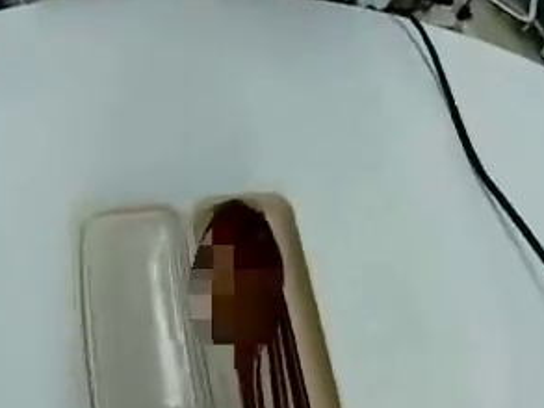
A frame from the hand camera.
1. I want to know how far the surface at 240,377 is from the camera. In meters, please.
~0.158 metres
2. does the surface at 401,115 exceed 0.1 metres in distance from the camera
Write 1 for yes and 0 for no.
1
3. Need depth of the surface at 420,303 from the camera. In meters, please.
~0.206 metres
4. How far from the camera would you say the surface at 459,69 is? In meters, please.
~0.367 metres
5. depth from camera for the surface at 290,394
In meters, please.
~0.158 metres
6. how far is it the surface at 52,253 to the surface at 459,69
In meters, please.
~0.399 metres
